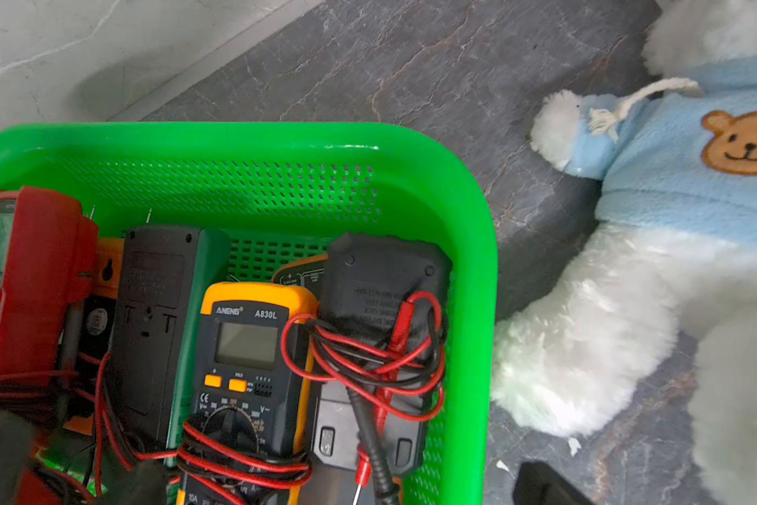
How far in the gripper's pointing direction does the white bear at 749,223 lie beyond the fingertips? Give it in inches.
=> 3.8 inches ahead.
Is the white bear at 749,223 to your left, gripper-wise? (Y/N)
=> N.
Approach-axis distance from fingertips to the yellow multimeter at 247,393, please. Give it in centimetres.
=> Looks like 8.5 centimetres.
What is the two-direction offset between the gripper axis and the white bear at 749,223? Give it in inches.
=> In the gripper frame, pointing the fingers straight at the white bear at 749,223 calls for a shift of 7.2 inches right and 1.2 inches up.
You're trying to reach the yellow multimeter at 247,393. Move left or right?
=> I'd say left.
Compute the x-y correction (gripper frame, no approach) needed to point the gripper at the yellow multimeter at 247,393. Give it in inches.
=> Move the gripper 2.2 inches left and 2.2 inches down.
